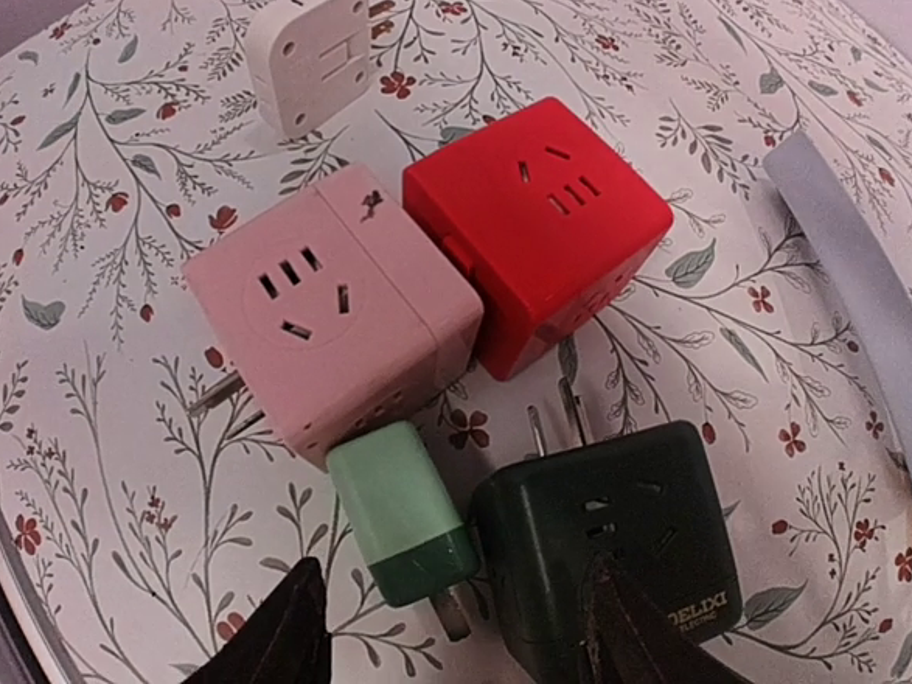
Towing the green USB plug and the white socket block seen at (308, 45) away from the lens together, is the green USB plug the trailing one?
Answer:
yes
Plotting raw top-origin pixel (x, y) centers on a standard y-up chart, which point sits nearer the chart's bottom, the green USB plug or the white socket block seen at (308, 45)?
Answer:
the white socket block
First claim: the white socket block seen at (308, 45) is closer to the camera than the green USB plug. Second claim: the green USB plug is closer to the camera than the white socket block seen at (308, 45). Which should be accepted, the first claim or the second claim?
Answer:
the second claim
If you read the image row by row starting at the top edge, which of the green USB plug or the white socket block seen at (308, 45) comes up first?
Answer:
the white socket block
